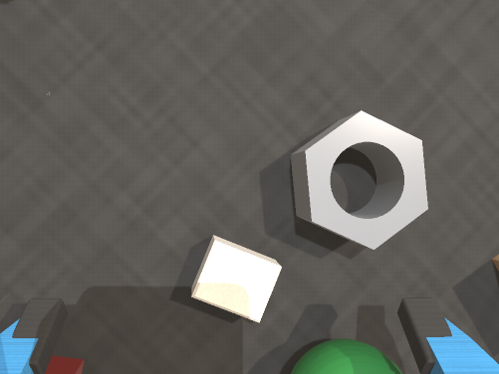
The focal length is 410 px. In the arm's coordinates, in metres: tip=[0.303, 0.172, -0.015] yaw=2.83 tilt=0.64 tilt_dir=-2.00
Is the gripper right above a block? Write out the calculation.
Block: pixel (235, 279)
Spot straight below the gripper: (229, 293)
Gap right in the image ≈ 0.002 m
Gap up in the image ≈ 0.005 m
Image right, in the arm's axes = (cos(yaw), sin(yaw)) = (cos(2.83), sin(2.83)) = (-0.952, 0.307)
Image up, in the arm's axes = (-sin(yaw), cos(yaw)) = (-0.307, -0.952)
Move = gap right * image right + gap up * image up = 0.002 * (-0.952, 0.307) + 0.005 * (-0.307, -0.952) = (-0.003, -0.004) m
Target = tip + move = (0.303, 0.172) + (-0.003, -0.004) = (0.300, 0.168) m
Distance to move = sqrt((-0.003)^2 + (-0.004)^2) = 0.005 m
Lined up (within 0.02 m)? 0.005 < 0.02, so yes
